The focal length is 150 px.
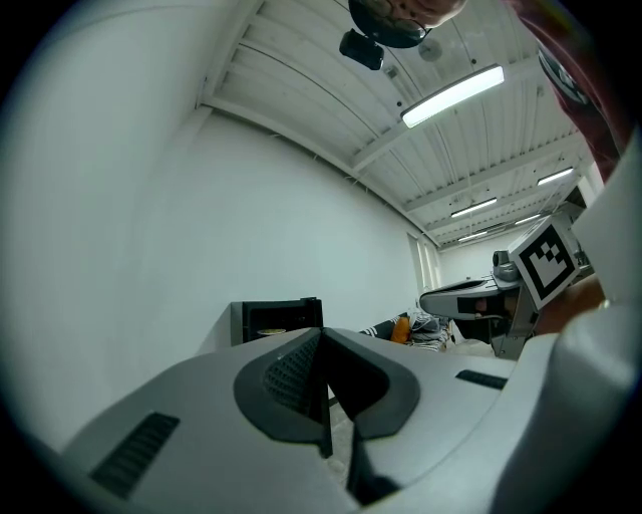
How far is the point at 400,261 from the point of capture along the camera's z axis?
2.837 m

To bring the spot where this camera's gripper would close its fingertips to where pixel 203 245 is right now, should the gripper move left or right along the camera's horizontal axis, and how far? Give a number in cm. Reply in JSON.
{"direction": "left", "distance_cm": 83.7}

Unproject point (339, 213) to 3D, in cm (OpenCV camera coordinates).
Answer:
(26.4, -61.2, 208.1)

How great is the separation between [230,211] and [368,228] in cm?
204.1

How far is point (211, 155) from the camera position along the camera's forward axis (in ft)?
3.555

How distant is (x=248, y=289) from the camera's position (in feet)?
3.411

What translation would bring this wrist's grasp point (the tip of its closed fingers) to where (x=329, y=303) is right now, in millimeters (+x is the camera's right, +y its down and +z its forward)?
(79, 420, 1367)

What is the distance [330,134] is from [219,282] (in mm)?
2446

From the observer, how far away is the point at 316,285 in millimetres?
1455

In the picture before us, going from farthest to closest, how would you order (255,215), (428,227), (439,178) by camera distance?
1. (428,227)
2. (439,178)
3. (255,215)

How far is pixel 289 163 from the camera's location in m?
1.757

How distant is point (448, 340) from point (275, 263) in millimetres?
2958

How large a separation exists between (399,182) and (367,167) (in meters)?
0.948

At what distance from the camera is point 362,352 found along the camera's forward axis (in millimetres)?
73

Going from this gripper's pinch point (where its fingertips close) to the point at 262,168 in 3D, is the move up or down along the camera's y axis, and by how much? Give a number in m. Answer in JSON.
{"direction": "up", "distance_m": 1.016}

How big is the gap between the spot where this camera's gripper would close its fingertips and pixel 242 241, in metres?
1.196

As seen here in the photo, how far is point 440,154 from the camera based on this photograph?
6.925 feet

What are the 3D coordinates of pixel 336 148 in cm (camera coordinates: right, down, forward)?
(26.0, -179.4, 218.3)

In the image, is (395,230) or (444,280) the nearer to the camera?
(395,230)

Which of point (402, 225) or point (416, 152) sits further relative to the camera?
point (402, 225)

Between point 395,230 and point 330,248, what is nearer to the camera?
point 330,248

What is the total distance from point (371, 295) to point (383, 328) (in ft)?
1.560

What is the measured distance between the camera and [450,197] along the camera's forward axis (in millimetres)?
3288

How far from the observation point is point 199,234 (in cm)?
90.6

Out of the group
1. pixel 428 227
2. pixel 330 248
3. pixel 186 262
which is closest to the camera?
pixel 186 262

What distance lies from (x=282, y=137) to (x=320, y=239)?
1.593m

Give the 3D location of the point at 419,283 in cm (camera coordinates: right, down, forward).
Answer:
(233.4, 63.9, 317.6)
